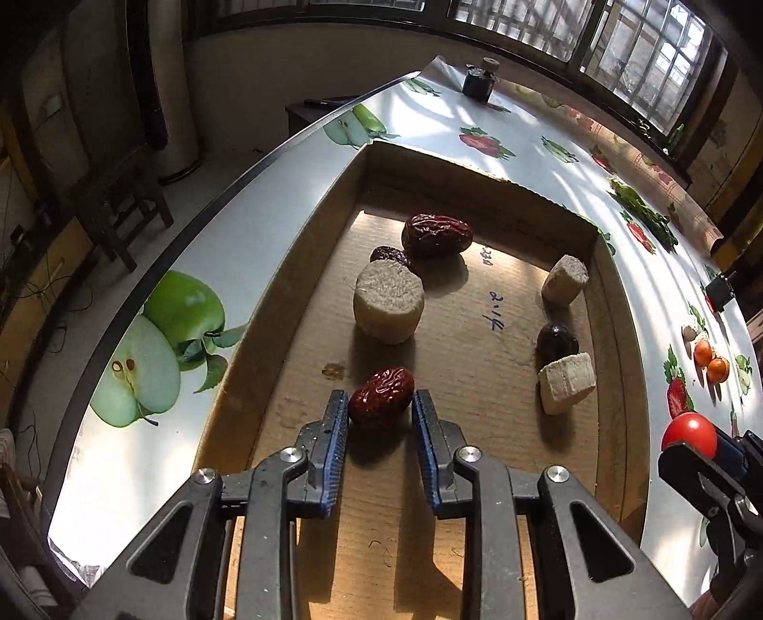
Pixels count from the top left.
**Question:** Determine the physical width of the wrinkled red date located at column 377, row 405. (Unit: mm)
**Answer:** It measures about 19mm.

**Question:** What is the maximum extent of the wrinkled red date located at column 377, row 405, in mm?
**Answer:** It's about 30mm long.

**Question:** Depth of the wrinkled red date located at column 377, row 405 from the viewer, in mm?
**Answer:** Maybe 111mm.

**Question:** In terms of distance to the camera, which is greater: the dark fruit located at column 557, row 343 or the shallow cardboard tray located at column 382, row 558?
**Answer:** The dark fruit is farther.

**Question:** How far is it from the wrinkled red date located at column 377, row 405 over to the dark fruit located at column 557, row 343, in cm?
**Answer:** roughly 10.6cm

